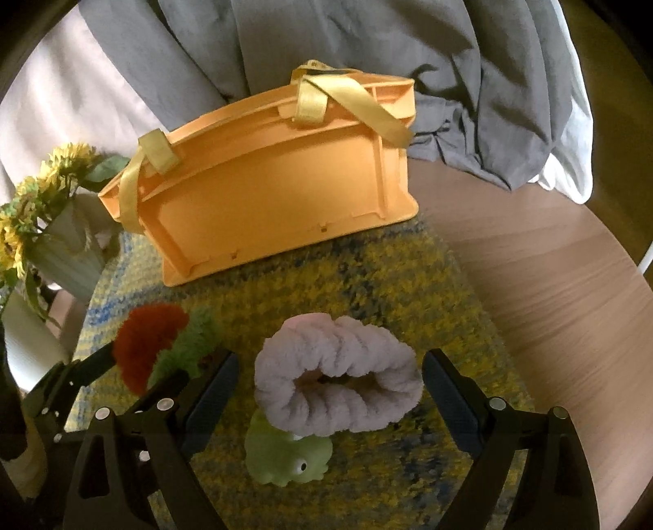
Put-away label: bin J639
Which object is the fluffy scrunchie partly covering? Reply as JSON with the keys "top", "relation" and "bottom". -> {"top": "scrunchie", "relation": "partly on", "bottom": "green toy with an eye"}
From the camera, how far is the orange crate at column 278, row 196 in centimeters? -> 20.5
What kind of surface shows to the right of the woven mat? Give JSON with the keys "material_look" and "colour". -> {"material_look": "wood grain", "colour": "brown"}
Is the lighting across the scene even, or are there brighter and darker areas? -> Uneven, with darker corners
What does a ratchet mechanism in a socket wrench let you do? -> Turn a fastener without repositioning the tool
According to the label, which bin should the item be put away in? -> The item should go in bin J639.
